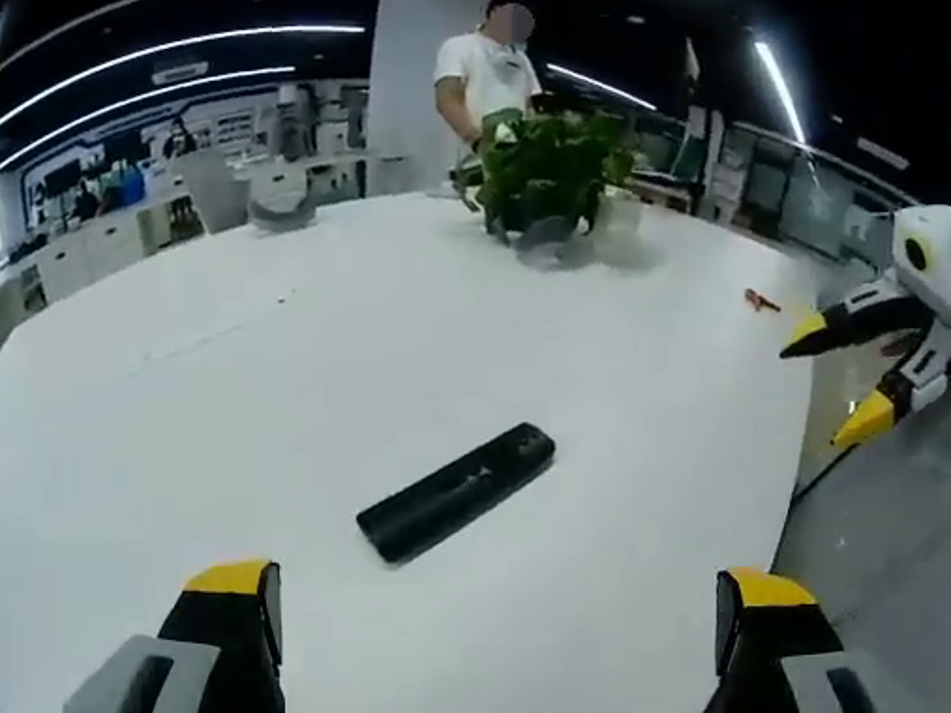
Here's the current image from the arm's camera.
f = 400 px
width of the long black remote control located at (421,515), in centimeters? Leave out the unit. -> 3.9
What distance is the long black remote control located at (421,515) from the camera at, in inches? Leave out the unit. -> 8.9
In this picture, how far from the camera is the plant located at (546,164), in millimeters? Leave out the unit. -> 636
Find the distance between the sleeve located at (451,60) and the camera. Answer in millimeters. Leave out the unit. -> 1195
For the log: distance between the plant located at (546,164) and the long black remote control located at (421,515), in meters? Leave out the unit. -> 0.633
